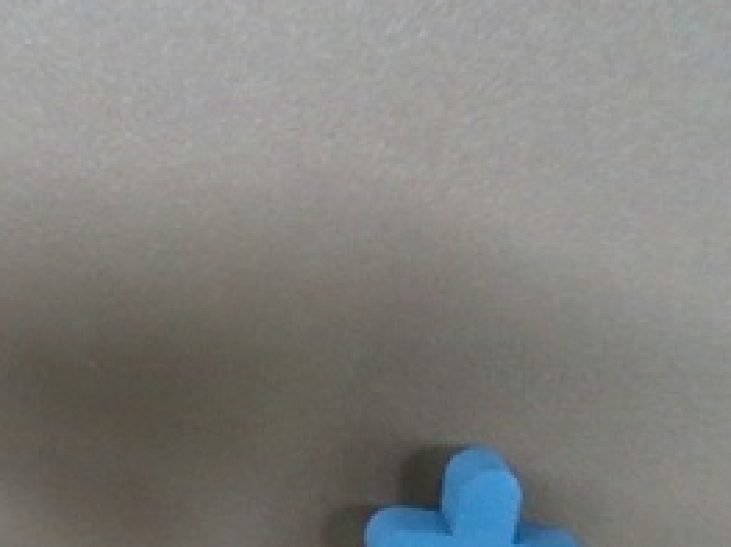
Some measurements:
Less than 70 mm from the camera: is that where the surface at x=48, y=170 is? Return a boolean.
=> false
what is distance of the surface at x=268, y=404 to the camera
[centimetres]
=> That's 14.4 cm.
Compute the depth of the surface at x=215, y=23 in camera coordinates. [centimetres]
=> About 13.3 cm.
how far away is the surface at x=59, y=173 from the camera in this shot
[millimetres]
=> It's roughly 133 mm from the lens.
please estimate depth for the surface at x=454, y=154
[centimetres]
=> Depth: 14.2 cm.
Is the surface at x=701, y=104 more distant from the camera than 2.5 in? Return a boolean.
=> true
